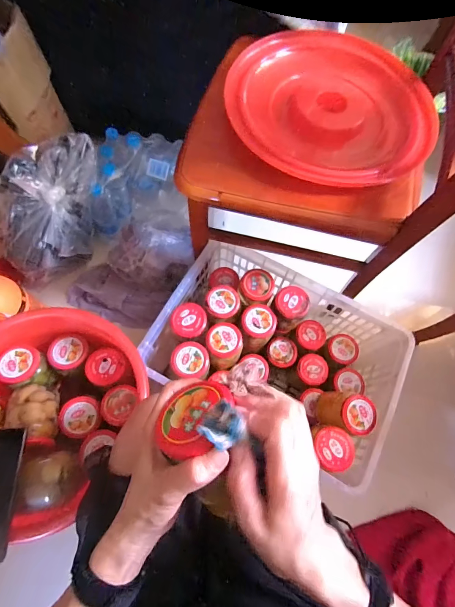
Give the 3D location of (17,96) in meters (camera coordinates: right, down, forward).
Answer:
(-0.520, -0.514, 0.773)

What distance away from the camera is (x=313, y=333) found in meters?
0.745

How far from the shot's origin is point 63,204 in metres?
0.699

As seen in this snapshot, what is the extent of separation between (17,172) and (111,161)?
0.230m

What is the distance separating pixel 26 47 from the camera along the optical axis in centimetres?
76.2

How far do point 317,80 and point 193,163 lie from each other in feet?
0.962

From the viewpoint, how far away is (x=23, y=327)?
56.1cm

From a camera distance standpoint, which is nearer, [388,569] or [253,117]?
[253,117]

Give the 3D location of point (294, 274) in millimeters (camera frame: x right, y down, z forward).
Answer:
(144, -61, 670)

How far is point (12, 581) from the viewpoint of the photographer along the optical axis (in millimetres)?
754

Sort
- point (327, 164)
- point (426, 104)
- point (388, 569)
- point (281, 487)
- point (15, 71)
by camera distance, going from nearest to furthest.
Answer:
point (281, 487), point (327, 164), point (426, 104), point (388, 569), point (15, 71)

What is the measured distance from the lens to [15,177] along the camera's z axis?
2.180 feet

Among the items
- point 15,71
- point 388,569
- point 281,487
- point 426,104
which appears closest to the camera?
point 281,487

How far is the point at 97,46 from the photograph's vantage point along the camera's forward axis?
85.3 cm

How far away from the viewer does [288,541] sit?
0.221m

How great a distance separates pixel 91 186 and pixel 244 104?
41.3cm

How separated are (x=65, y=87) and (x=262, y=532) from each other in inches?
45.32

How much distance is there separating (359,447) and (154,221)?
637 mm

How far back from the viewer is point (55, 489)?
46.6 centimetres

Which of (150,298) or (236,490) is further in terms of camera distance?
(150,298)

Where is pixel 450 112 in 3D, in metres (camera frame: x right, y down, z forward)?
(0.374, -0.320, 0.522)

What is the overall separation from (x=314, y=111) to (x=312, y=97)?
29mm

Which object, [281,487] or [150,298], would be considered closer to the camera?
[281,487]
